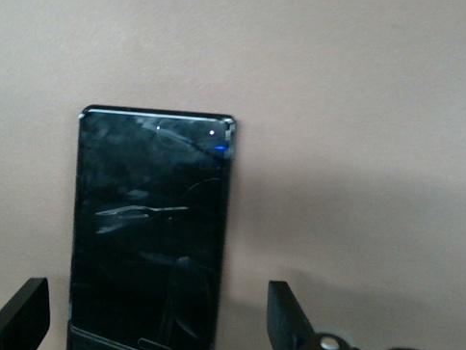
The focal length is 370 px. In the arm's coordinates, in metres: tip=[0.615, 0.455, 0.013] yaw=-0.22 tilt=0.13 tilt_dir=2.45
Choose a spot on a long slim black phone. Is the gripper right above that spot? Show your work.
Long slim black phone: at (151, 239)
Spot straight below the gripper: (165, 280)
Gap right in the picture ≈ -0.006 m
Gap up in the picture ≈ 0.019 m
Picture right, in the arm's axes = (cos(yaw), sin(yaw)) = (cos(-0.22), sin(-0.22)) = (0.976, -0.218)
Picture up, in the arm's axes = (-sin(yaw), cos(yaw)) = (0.218, 0.976)
Move = gap right × picture right + gap up × picture up = -0.006 × (0.976, -0.218) + 0.019 × (0.218, 0.976) = (-0.002, 0.020) m
Goal = tip + move = (0.615, 0.455) + (-0.002, 0.020) = (0.613, 0.475) m
Length of the move = √((-0.002)² + 0.020²) = 0.02010 m
Lined up (within 0.02 m)? 0.02010 ≥ 0.02, so no
